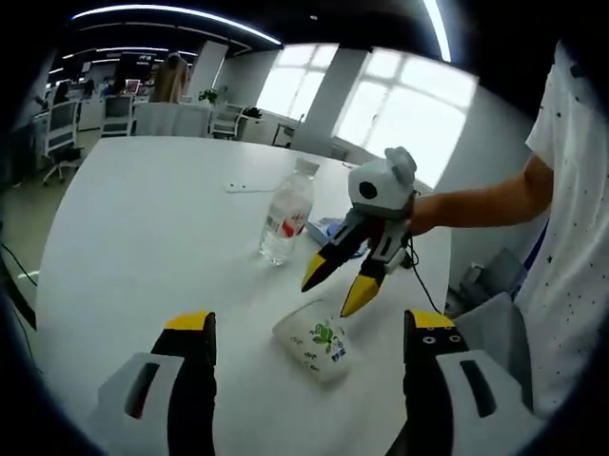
Query: The white tabletop at (143, 237) — depth? (in mm) A rough figure will do. Tell me briefly.
Result: It's about 239 mm away.
Query: What's the depth to the soft white tissue pack at (316, 348)? (in mm) A rough figure will do. Tell me briefly.
Result: Close to 170 mm.
Query: Need depth of the spot at (244, 104) from the camera. (in mm) A rough figure will do. Tell me briefly.
Result: I'd estimate 4249 mm.
Query: Compute the norm of the vector from the soft white tissue pack at (316, 348) to the white tabletop at (143, 237). (in mm) A rough figure will do. Tell me briefly.
Result: Close to 300 mm.
Query: Which sits further from the lens, the spot at (247, 112) or the spot at (346, 195)? Tell me briefly.
Result: The spot at (247, 112), by depth.
